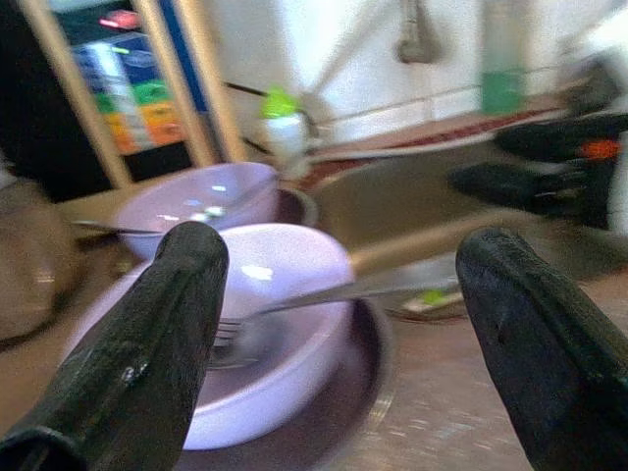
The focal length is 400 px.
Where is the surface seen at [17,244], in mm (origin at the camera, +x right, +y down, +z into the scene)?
(-235, 6, 309)

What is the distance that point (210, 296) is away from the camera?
8.6 cm

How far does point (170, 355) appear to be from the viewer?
65 mm

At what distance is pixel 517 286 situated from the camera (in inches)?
2.94

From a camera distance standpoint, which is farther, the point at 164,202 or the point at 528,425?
the point at 164,202

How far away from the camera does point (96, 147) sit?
1.285ft

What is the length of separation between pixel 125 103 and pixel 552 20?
0.621 m

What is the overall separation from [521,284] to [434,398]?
0.153m

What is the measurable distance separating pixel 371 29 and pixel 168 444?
59.1cm

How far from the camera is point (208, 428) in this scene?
0.162 metres

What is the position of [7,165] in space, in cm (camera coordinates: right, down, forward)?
(-25.5, -6.0, 32.4)

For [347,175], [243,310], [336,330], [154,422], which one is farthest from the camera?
[347,175]

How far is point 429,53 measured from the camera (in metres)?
0.574

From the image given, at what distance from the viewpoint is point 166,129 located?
39.7 cm

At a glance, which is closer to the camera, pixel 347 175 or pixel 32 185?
pixel 32 185

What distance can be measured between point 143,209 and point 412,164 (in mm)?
350

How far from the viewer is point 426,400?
8.06 inches

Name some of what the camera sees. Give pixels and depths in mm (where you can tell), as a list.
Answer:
- dark metal plate (368,377)
- fork (324,299): 191 mm
